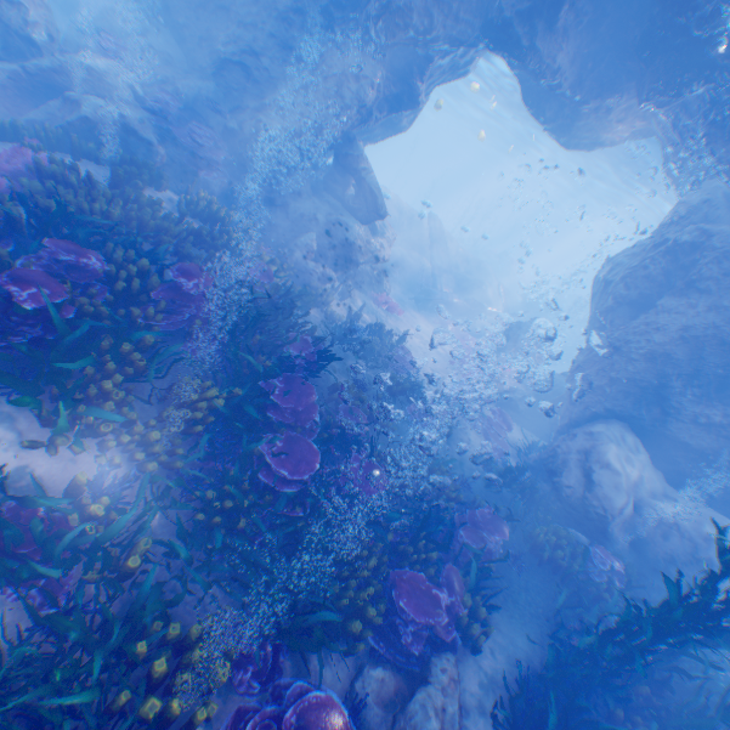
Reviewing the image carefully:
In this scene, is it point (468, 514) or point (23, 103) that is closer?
point (468, 514)

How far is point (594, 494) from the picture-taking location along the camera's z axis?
10.2 meters

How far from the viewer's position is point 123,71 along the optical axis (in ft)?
42.6

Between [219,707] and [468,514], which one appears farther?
[468,514]

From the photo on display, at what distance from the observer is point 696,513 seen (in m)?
10.1

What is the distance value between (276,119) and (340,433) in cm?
1107

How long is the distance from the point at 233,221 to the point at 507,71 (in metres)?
20.8

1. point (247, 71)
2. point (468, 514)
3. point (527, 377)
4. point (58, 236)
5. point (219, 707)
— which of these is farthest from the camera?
point (527, 377)

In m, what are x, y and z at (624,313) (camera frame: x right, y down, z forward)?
(8.84, -1.72, 13.00)

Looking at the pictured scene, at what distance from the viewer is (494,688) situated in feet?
22.7

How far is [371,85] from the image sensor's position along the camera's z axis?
13005 millimetres

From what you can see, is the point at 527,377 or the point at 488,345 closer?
the point at 527,377

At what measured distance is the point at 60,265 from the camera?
6.09 meters

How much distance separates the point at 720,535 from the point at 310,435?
6.92 m

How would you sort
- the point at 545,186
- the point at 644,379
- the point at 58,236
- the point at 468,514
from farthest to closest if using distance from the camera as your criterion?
the point at 545,186 → the point at 644,379 → the point at 468,514 → the point at 58,236

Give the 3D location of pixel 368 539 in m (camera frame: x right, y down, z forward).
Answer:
(0.08, 3.35, 7.41)

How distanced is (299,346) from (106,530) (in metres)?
4.72

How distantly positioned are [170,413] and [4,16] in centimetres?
1417

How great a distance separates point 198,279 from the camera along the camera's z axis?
280 inches

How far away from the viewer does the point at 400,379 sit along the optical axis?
12646 mm

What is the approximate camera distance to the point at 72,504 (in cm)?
521

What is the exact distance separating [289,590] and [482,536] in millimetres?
5241

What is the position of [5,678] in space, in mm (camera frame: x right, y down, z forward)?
(-3641, 3181, 4024)
